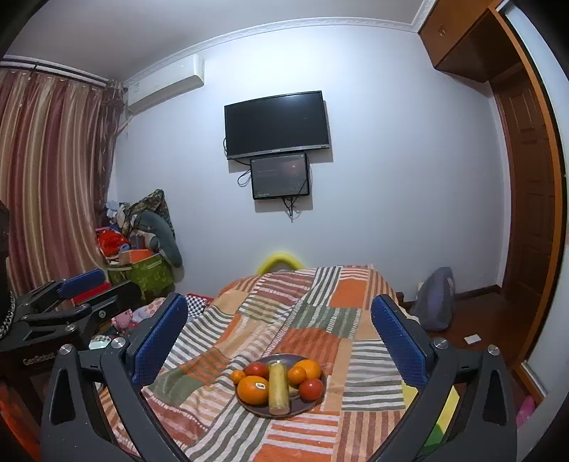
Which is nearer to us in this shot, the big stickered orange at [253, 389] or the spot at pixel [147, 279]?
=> the big stickered orange at [253, 389]
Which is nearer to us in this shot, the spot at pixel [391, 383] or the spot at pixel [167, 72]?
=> the spot at pixel [391, 383]
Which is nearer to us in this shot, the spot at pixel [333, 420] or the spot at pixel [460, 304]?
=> the spot at pixel [333, 420]
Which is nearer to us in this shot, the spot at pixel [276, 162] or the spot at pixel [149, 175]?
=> the spot at pixel [276, 162]
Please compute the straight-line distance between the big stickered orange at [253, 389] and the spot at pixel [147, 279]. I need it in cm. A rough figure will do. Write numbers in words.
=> one hundred forty-six centimetres
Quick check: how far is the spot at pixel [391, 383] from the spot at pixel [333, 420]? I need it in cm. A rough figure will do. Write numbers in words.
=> fifteen centimetres
